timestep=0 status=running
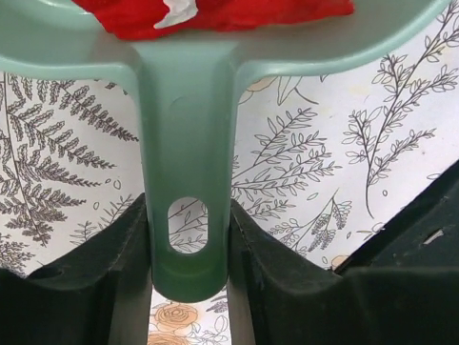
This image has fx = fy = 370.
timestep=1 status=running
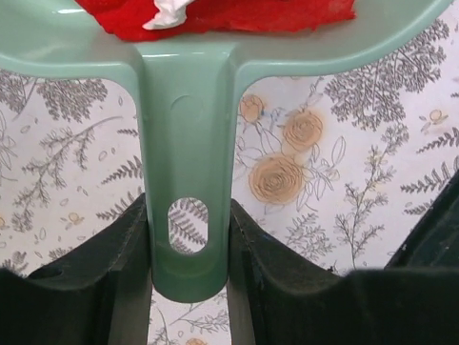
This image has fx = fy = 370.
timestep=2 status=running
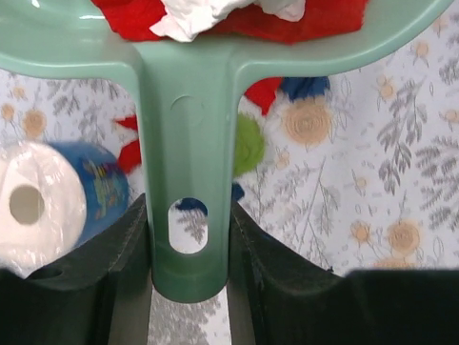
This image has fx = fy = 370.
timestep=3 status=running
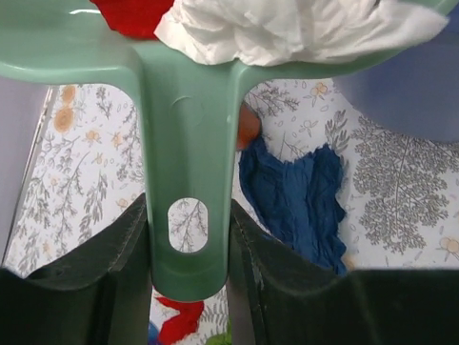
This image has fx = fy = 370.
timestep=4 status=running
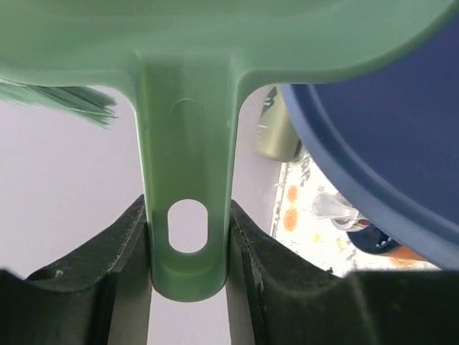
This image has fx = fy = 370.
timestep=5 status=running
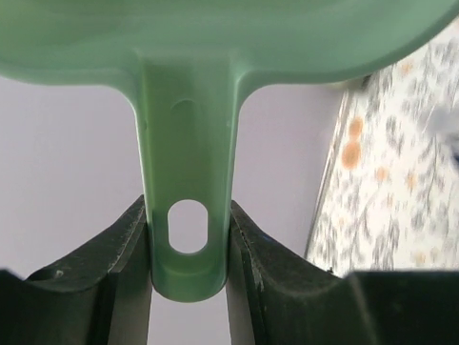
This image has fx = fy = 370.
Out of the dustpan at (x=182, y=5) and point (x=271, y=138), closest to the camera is the dustpan at (x=182, y=5).
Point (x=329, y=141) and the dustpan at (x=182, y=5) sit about 55.0 cm from each other.
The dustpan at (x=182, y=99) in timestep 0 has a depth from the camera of 10.2 cm.
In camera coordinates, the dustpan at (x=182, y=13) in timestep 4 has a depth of 10.1 cm.
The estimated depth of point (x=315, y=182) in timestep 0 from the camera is 17.1 cm.
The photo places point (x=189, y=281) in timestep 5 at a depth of 12.2 cm.
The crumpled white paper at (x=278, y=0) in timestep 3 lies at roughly 7.3 cm from the camera.
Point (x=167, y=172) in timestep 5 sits 10.2 cm from the camera.
